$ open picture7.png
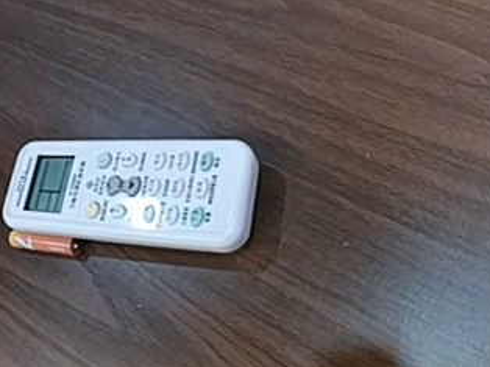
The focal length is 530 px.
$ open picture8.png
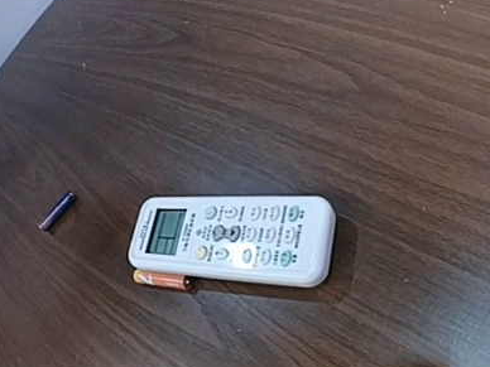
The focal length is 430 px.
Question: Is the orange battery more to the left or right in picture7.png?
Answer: Left.

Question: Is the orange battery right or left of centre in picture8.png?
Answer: Left.

